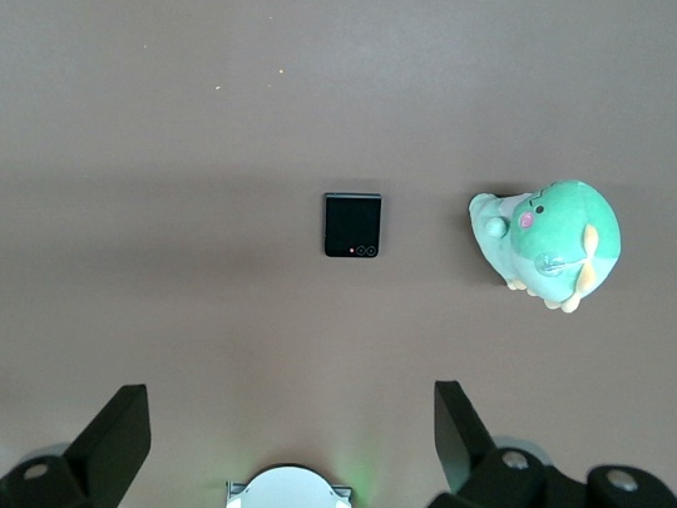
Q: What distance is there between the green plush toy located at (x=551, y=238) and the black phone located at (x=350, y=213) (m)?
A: approx 0.243 meters
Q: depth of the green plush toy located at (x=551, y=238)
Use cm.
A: Looks like 46.5 centimeters.
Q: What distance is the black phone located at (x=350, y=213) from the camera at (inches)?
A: Close to 24.4 inches.
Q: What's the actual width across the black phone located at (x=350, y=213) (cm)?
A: 6.9 centimeters, roughly.
